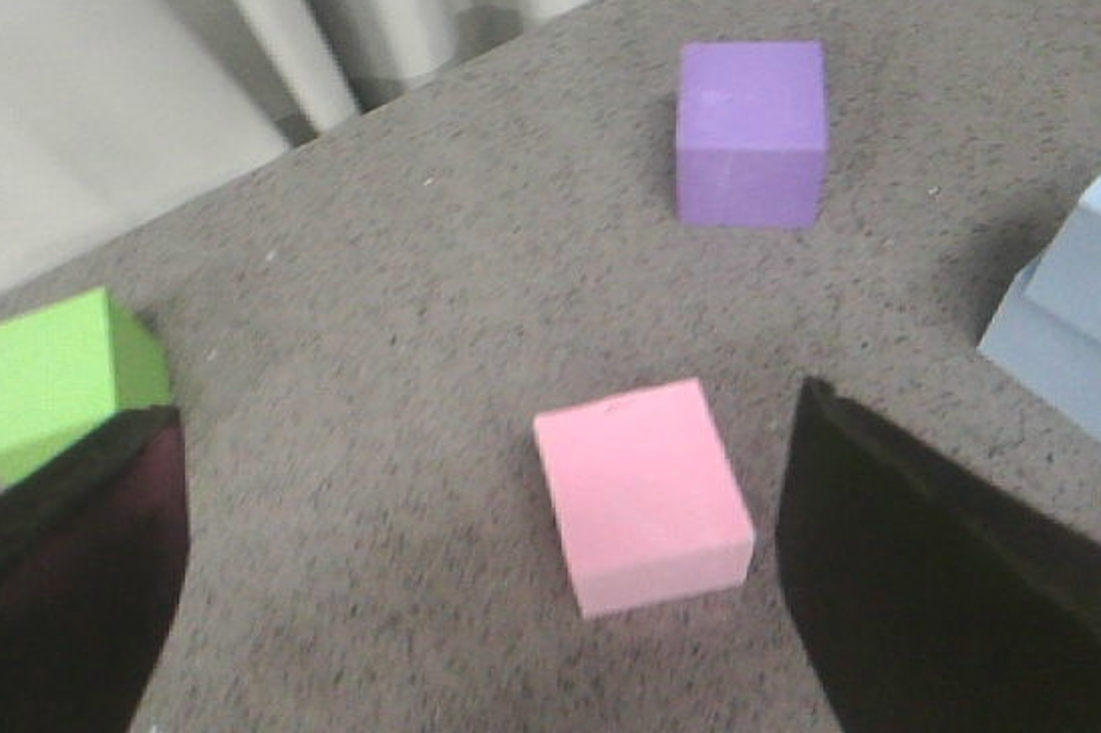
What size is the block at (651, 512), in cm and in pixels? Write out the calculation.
Actual size ≈ 7.5 cm
Edges: (623, 396), (672, 597)
Apparent size = √((672 − 623)² + (597 − 396)²) = 207 px
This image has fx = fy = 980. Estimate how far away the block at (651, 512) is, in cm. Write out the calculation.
Depth = focal length × actual size / apparent size = 980 × 7.5 / 207 = 35.5 cm
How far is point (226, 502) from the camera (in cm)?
42.4
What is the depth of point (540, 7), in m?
0.550
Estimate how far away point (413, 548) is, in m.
0.399
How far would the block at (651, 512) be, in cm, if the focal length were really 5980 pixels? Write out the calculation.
Depth = focal length × actual size / apparent size = 5980 × 7.5 / 207 = 216.7 cm
